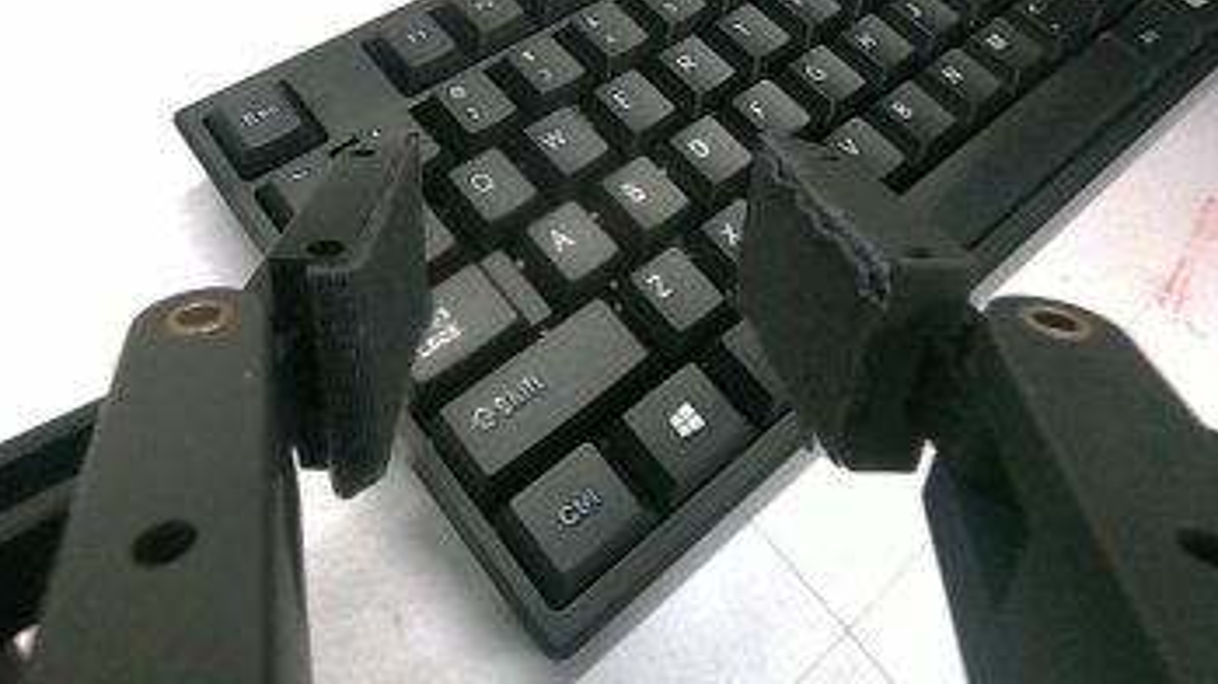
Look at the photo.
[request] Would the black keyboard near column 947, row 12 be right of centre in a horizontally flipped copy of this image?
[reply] no
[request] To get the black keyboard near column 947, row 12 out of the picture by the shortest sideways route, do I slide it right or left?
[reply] right
